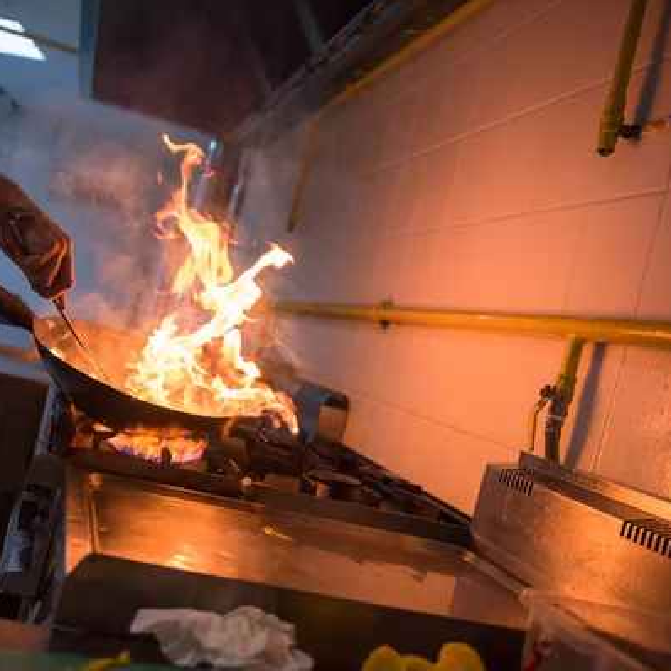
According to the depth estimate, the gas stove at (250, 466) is 1.3 metres from the camera.
